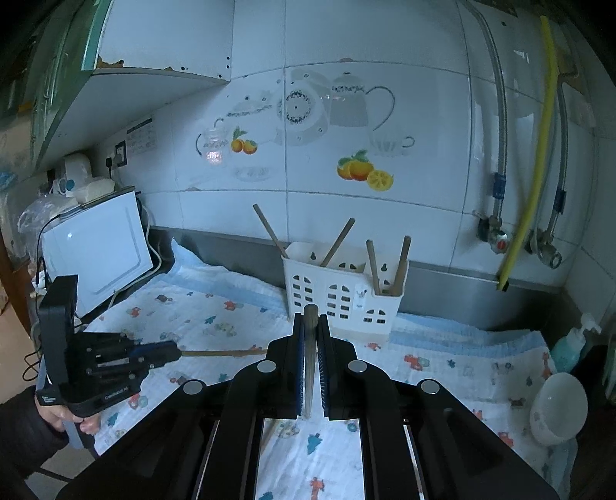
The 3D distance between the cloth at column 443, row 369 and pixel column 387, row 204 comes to 30.1 cm.
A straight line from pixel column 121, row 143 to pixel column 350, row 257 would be 82.7 cm long.
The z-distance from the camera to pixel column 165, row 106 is 43.6 cm.
